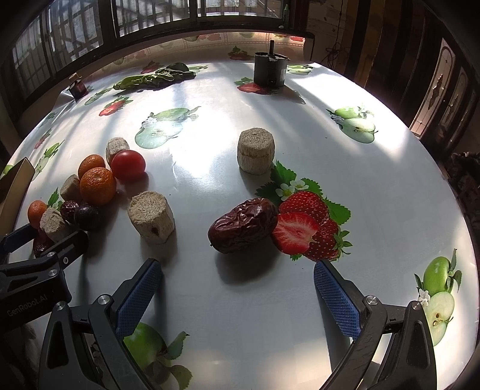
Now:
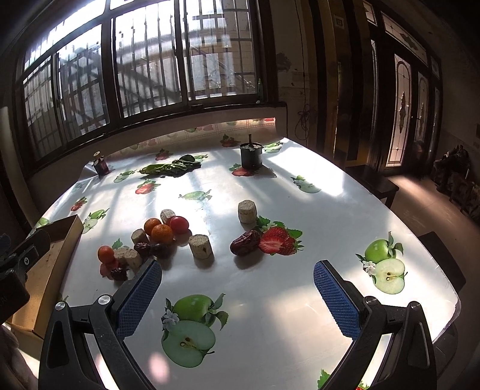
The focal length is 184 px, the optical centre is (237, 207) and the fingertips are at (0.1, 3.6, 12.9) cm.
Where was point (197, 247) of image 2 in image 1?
[140, 226]
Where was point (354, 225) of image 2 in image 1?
[418, 219]
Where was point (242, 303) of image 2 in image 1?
[220, 360]
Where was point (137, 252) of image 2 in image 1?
[61, 220]
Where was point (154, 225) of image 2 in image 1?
[88, 169]
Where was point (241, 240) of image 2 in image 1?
[234, 226]
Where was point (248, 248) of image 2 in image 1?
[247, 242]
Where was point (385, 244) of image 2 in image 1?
[447, 266]
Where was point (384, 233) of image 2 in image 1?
[449, 249]
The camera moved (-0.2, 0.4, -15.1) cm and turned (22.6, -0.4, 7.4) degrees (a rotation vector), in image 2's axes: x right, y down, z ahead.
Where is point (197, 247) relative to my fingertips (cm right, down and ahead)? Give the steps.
In image 1: (140, 226)
Lens distortion: large, but it has little effect on this depth
With the camera's turn undone = (140, 226) rotated by (-22.6, 0.4, -7.4) degrees = (136, 322)
Disparity in y = 322 - 247 = 75 px
Pixels from centre = 322 - 207 = 115 px
Depth = (focal length * move down - pixels from centre * move ahead) / disparity = (184 * 0.4 - 115 * (-15.1)) / 75 = (73.6 - (-1736.5)) / 75 = 1810.1 / 75 = 24.1 cm
Right of the camera ~ -5.4 cm
Down from the camera ~ 5.5 cm
Offset = (right, down, depth) - fingertips = (-5.4, 5.5, 24.1) - (0.1, 3.6, 12.9) = (-5.5, 1.9, 11.2) cm
Would the fingertips close on that exact spot? no
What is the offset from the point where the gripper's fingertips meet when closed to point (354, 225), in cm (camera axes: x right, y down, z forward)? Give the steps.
In image 1: (418, 219)
Lens distortion: too large to triangulate
Depth ~ 26.2 cm
Right of the camera ~ 19.5 cm
Down from the camera ~ 3.1 cm
Offset = (right, down, depth) - fingertips = (19.5, 3.1, 26.2) - (0.1, 3.6, 12.9) = (19.4, -0.5, 13.3) cm
Would the fingertips close on that exact spot? no
